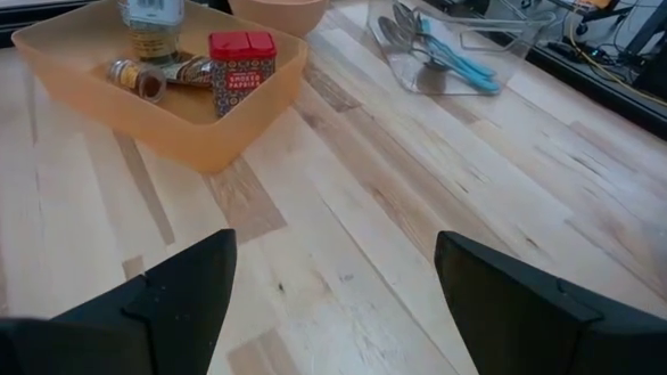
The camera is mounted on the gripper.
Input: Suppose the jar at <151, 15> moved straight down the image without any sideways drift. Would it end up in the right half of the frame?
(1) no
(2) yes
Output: (1)
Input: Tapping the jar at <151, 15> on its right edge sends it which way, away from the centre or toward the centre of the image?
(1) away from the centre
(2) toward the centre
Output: (1)
